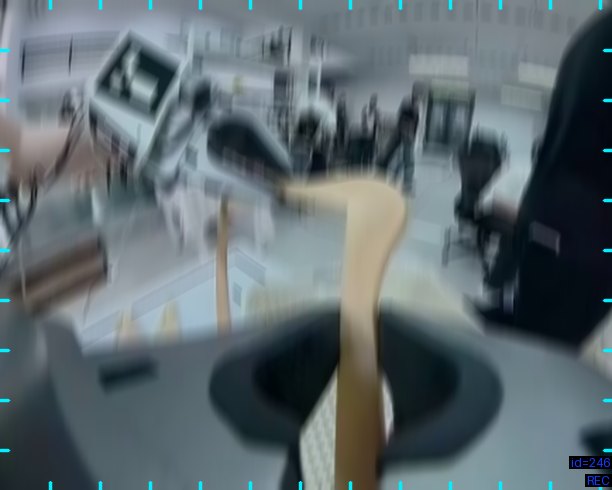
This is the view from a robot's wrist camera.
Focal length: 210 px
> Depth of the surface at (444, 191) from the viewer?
The image puts the surface at (444, 191) at a depth of 3.40 meters.
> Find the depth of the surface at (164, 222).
The distance from the camera to the surface at (164, 222) is 2.62 meters.
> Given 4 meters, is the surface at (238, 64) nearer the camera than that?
yes
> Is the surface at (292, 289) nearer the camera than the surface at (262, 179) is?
no
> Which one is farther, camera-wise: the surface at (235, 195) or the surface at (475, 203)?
Of the surface at (235, 195) and the surface at (475, 203), the camera is farther from the surface at (475, 203).
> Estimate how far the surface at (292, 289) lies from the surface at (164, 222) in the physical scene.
A straight line from the surface at (164, 222) to the surface at (292, 289) would be 2.94 meters long.
